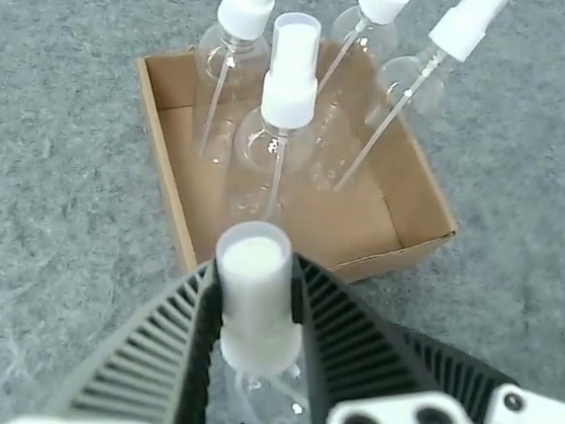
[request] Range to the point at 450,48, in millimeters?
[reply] 223
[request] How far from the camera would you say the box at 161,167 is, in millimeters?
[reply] 231
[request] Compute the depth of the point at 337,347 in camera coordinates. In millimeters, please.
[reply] 92
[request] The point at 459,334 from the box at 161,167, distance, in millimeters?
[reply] 192
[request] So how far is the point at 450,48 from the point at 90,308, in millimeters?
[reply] 223
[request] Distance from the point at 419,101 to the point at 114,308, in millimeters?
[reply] 198
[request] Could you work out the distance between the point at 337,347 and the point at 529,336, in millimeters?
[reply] 229
